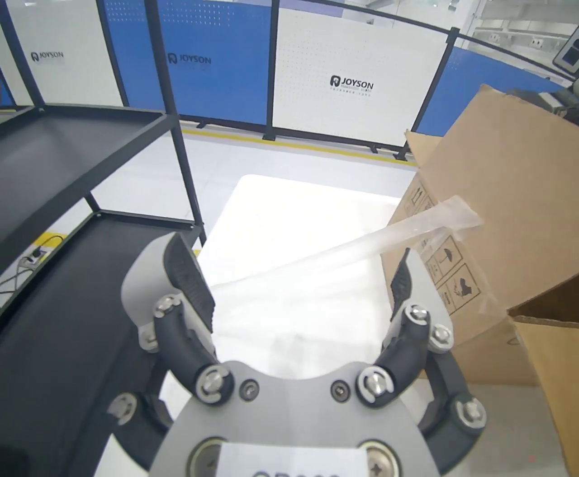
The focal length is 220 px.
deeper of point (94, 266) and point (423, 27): point (423, 27)
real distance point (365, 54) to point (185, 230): 2.213 metres
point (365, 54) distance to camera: 1.846 metres
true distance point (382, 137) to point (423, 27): 0.989 metres
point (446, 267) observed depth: 0.237 metres
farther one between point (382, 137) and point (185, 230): point (382, 137)
